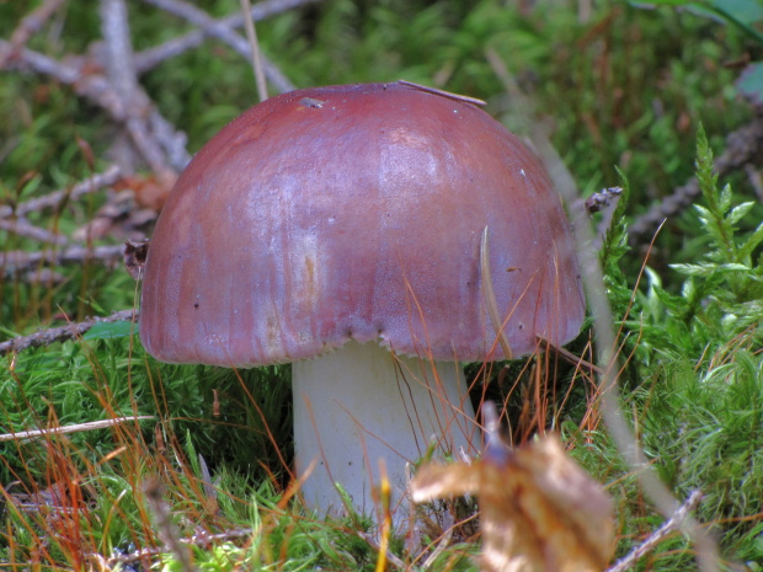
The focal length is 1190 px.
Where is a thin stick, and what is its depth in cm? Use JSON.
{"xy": [443, 94], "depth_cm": 19.2}
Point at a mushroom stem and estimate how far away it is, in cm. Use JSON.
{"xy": [373, 421], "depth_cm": 18.9}
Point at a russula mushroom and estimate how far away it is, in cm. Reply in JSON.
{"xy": [362, 267], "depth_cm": 16.6}
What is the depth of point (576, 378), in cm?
20.1
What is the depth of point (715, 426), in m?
0.172
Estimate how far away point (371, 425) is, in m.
0.189
